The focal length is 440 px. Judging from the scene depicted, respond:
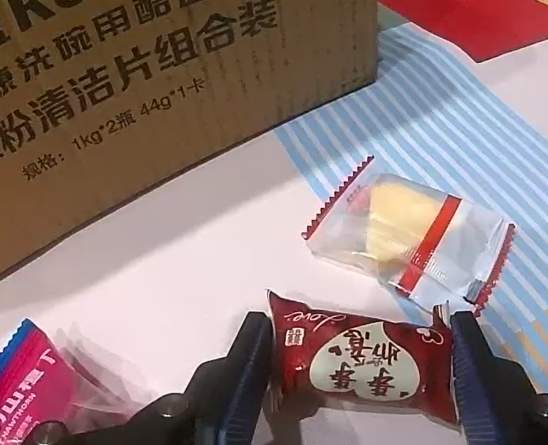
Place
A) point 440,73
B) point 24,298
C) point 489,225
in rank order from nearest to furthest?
point 489,225 < point 24,298 < point 440,73

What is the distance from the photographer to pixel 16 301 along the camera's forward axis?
157mm

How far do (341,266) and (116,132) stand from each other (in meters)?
0.091

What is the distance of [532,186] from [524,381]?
0.096 m

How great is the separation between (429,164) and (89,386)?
0.143 m

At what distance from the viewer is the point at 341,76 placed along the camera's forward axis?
0.583 ft

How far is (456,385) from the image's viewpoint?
0.098 m

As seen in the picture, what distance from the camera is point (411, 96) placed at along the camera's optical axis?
7.30 inches

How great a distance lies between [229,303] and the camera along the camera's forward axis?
0.466 feet

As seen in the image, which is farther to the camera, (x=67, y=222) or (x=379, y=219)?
(x=67, y=222)

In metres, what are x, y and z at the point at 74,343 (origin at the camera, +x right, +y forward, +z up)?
(-0.073, 0.143, -0.043)

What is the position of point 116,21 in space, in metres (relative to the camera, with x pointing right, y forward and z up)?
(-0.050, 0.118, 0.059)

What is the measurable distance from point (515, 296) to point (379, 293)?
4.5cm

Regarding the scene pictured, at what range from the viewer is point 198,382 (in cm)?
9.1

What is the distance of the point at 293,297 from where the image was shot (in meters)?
0.140

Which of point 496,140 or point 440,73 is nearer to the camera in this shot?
point 496,140

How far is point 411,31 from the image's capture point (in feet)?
0.717

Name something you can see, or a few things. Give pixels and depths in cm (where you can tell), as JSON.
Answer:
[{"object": "cardboard box", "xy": [93, 12], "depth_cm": 11.2}, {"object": "yellow cake", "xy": [411, 237], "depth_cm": 13.4}, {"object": "pink packet", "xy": [0, 405]}, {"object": "dark red snack packet", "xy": [362, 363], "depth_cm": 10.2}]
